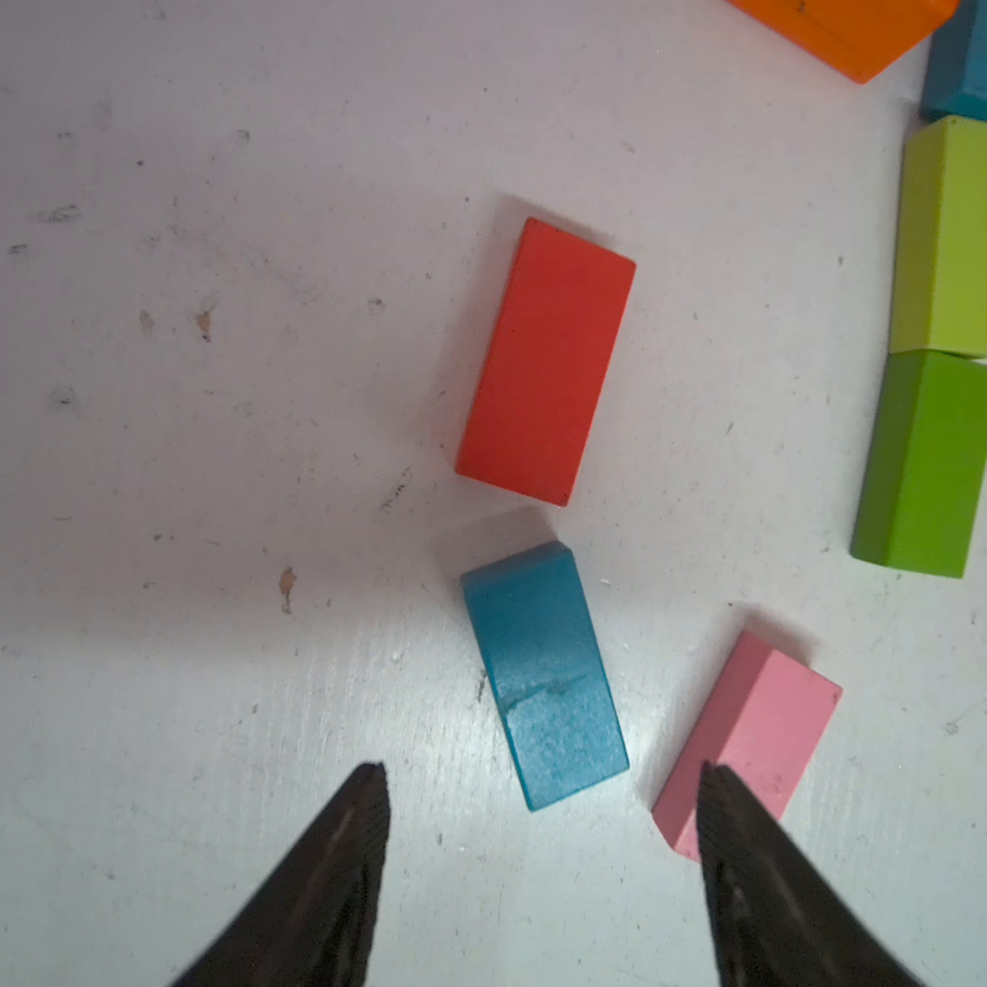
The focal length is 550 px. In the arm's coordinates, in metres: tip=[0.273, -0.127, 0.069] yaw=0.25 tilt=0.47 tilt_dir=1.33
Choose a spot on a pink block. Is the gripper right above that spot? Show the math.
Pink block: at (767, 711)
Where the gripper would land: (494, 688)
Error right in the picture ≈ 0.077 m
Error up in the picture ≈ -0.013 m
Picture right, in the arm's axes = (cos(yaw), sin(yaw)) = (cos(0.25), sin(0.25)) = (0.969, 0.247)
Picture up, in the arm's axes = (-sin(yaw), cos(yaw)) = (-0.247, 0.969)
Move = error right * picture right + error up * picture up = 0.077 * (0.969, 0.247) + (-0.013) * (-0.247, 0.969) = (0.078, 0.006) m
New position = tip + move = (0.273, -0.127) + (0.078, 0.006) = (0.351, -0.121) m
Distance to move = sqrt(0.078^2 + 0.006^2) = 0.078 m
Lined up (within 0.02 m)? 0.078 >= 0.02, so no
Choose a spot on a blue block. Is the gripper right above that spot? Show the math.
Blue block: at (521, 594)
Where the gripper would land: (494, 688)
Error right in the picture ≈ 0.007 m
Error up in the picture ≈ 0.022 m
Picture right, in the arm's axes = (cos(yaw), sin(yaw)) = (cos(0.25), sin(0.25)) = (0.969, 0.247)
Picture up, in the arm's axes = (-sin(yaw), cos(yaw)) = (-0.247, 0.969)
Move = error right * picture right + error up * picture up = 0.007 * (0.969, 0.247) + 0.022 * (-0.247, 0.969) = (0.001, 0.023) m
New position = tip + move = (0.273, -0.127) + (0.001, 0.023) = (0.274, -0.104) m
Distance to move = sqrt(0.001^2 + 0.023^2) = 0.023 m
Lined up (within 0.02 m)? 0.023 >= 0.02, so no
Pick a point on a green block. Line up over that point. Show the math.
Green block: at (938, 392)
Where the gripper would land: (494, 688)
Error right in the picture ≈ 0.129 m
Error up in the picture ≈ 0.072 m
Picture right, in the arm's axes = (cos(yaw), sin(yaw)) = (cos(0.25), sin(0.25)) = (0.969, 0.247)
Picture up, in the arm's axes = (-sin(yaw), cos(yaw)) = (-0.247, 0.969)
Move = error right * picture right + error up * picture up = 0.129 * (0.969, 0.247) + 0.072 * (-0.247, 0.969) = (0.107, 0.102) m
New position = tip + move = (0.273, -0.127) + (0.107, 0.102) = (0.380, -0.025) m
Distance to move = sqrt(0.107^2 + 0.102^2) = 0.148 m
Lined up already (within 0.02 m)? 0.148 >= 0.02, so no
